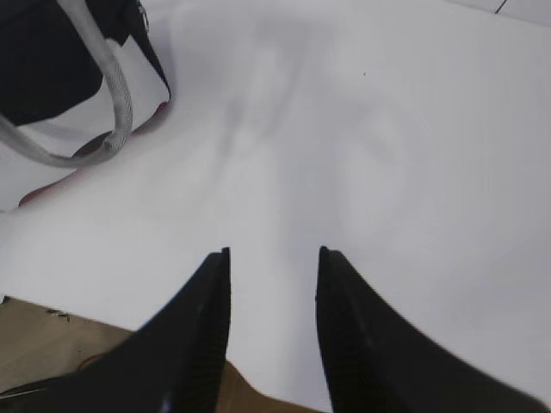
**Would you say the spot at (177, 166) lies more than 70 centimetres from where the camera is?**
no

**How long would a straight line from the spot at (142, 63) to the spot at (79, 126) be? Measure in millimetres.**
roughly 94 millimetres

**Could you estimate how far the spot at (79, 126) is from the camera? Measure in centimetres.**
roughly 42.3 centimetres

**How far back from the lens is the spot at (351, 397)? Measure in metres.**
roughly 0.083 metres

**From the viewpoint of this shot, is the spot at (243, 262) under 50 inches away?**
yes

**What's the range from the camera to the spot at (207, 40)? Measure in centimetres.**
roughly 58.3 centimetres

